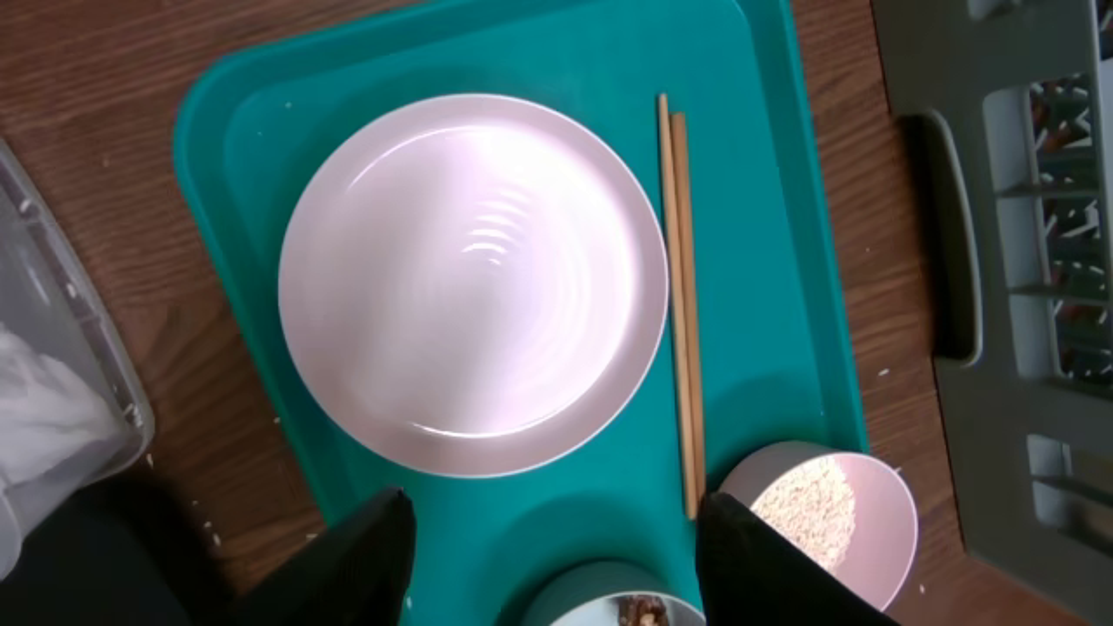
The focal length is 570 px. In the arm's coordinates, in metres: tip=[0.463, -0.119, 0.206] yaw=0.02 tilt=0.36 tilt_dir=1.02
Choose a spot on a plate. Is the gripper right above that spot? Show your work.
Plate: at (473, 272)
Going straight down, the gripper lands at: (476, 319)
Offset right in the image ≈ -0.002 m
Offset up in the image ≈ 0.024 m
Image right, in the arm's axes = (cos(yaw), sin(yaw)) = (cos(0.02), sin(0.02)) = (1.000, 0.020)
Image up, in the arm's axes = (-sin(yaw), cos(yaw)) = (-0.020, 1.000)
Move = offset right · image right + offset up · image up = -0.002 · (1.000, 0.020) + 0.024 · (-0.020, 1.000) = (-0.002, 0.024) m
Goal = tip + move = (0.463, -0.119) + (-0.002, 0.024) = (0.461, -0.095) m
Length of the move = √((-0.002)² + 0.024²) = 0.024 m
Lined up (within 0.02 m)? 0.024 ≥ 0.02, so no
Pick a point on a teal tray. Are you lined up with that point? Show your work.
Teal tray: at (581, 54)
Going straight down, the gripper lands at: (476, 319)
Offset right in the image ≈ 0.053 m
Offset up in the image ≈ 0.133 m
Image right, in the arm's axes = (cos(yaw), sin(yaw)) = (cos(0.02), sin(0.02)) = (1.000, 0.020)
Image up, in the arm's axes = (-sin(yaw), cos(yaw)) = (-0.020, 1.000)
Move = offset right · image right + offset up · image up = 0.053 · (1.000, 0.020) + 0.133 · (-0.020, 1.000) = (0.050, 0.134) m
Goal = tip + move = (0.463, -0.119) + (0.050, 0.134) = (0.513, 0.015) m
Length of the move = √(0.050² + 0.134²) = 0.143 m
Lined up (within 0.02 m)? 0.143 ≥ 0.02, so no
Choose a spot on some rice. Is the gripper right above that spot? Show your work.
Rice: at (806, 505)
Going straight down, the gripper lands at: (476, 319)
Offset right in the image ≈ 0.197 m
Offset up in the image ≈ -0.117 m
Image right, in the arm's axes = (cos(yaw), sin(yaw)) = (cos(0.02), sin(0.02)) = (1.000, 0.020)
Image up, in the arm's axes = (-sin(yaw), cos(yaw)) = (-0.020, 1.000)
Move = offset right · image right + offset up · image up = 0.197 · (1.000, 0.020) + (-0.117) · (-0.020, 1.000) = (0.199, -0.113) m
Goal = tip + move = (0.463, -0.119) + (0.199, -0.113) = (0.662, -0.232) m
Length of the move = √(0.199² + (-0.113)²) = 0.229 m
Lined up (within 0.02 m)? 0.229 ≥ 0.02, so no
